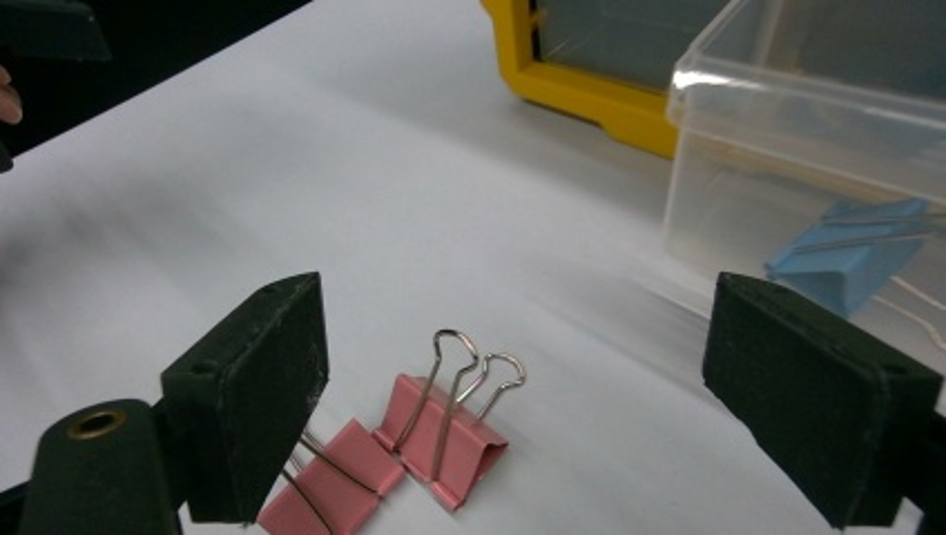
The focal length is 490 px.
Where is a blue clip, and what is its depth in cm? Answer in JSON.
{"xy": [853, 261], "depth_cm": 13.3}
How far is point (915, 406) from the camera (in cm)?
6.1
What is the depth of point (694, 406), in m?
0.167
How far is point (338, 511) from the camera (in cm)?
15.6
